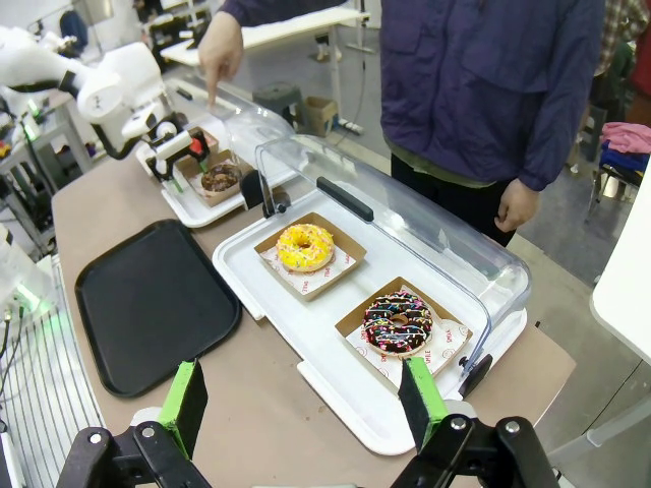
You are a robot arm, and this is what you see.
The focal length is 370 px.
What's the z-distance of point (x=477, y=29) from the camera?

483 millimetres

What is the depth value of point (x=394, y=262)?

595 millimetres

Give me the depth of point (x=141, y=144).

990 millimetres

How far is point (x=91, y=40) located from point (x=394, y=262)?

4381 millimetres

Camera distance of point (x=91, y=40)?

3040 millimetres

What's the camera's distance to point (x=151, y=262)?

658 millimetres

